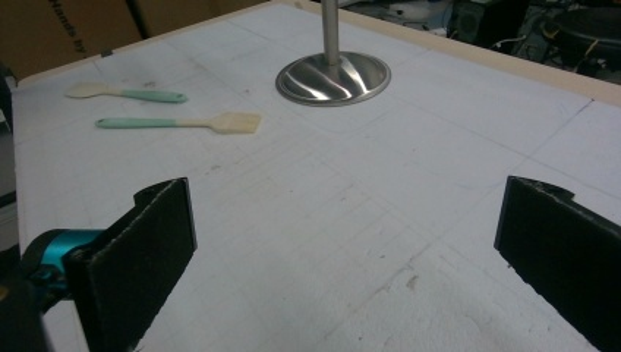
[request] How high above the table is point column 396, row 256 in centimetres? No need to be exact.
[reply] 0
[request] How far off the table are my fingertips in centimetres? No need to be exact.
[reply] 11
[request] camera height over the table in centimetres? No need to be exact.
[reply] 19
